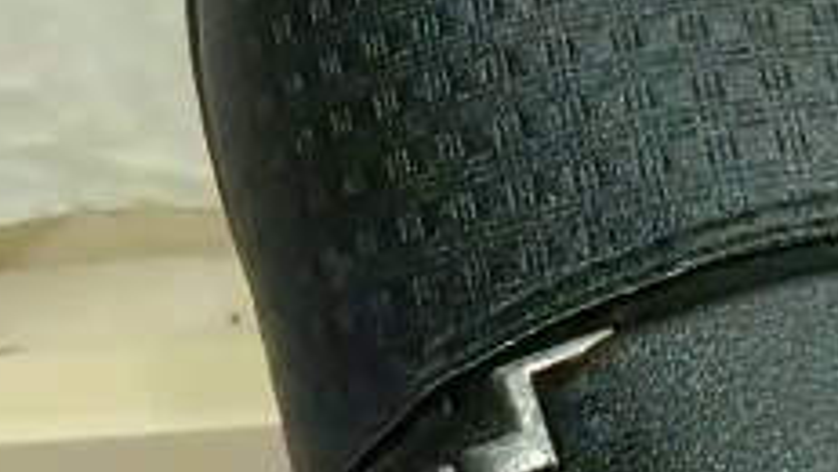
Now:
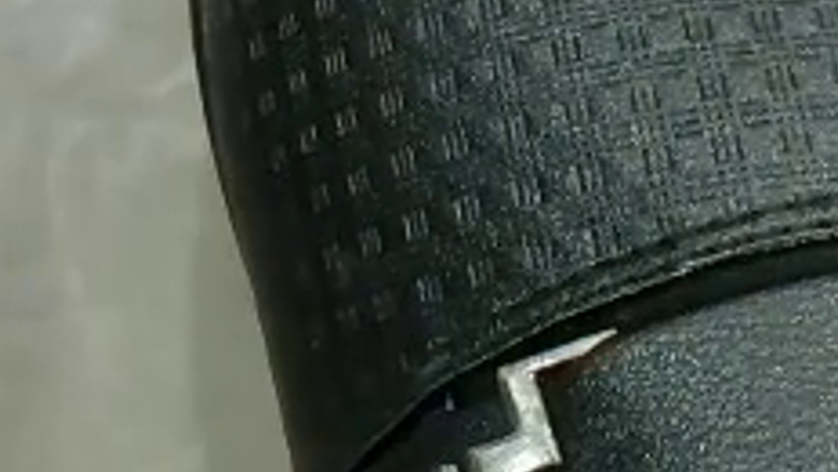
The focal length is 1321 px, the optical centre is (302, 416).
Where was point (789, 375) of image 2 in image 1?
moved
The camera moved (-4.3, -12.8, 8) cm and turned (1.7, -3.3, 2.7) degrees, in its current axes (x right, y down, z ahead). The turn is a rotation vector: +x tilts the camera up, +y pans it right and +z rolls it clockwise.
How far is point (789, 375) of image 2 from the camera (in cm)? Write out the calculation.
In image 1: it moved, so can't triangulate
Depth by eye ~ 9.1 cm
